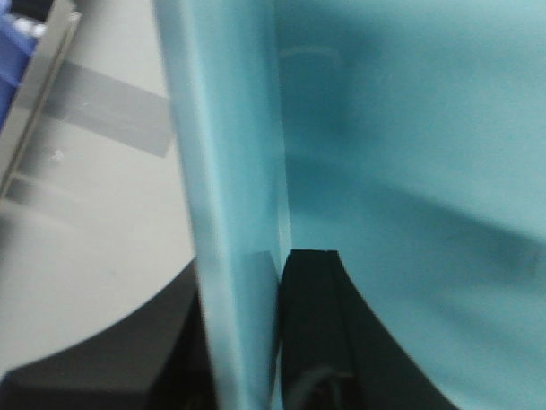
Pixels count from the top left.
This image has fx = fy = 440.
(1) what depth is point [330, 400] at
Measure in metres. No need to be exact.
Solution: I'd say 0.07 metres.
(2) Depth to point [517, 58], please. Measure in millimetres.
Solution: About 121 millimetres.
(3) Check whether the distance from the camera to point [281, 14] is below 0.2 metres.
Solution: yes
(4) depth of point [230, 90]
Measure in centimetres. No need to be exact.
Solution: It's 8 centimetres away.
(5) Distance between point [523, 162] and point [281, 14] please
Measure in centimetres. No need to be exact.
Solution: 8 centimetres
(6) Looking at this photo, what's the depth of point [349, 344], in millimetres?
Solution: I'd estimate 75 millimetres.
